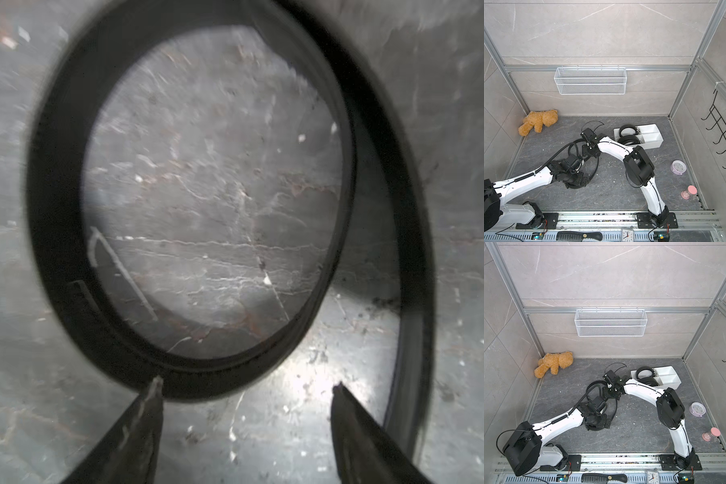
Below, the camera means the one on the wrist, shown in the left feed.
Prompt: How far above or below the gripper's pointing line does the belt @ column 57, row 209 sit in the in-hand camera, in centimeters? Number only. Count up as positive.
Response: +3.0

Prompt: how far left-right is the belt @ column 57, row 209 relative to the hand
Measure in centimeters. Number only. Count left as positive.
Response: +12.2

Prompt: Tell me whether the jaws would still fall short of the belt @ column 57, row 209 once pushed 20cm along their axis. True or false?
Response: False.

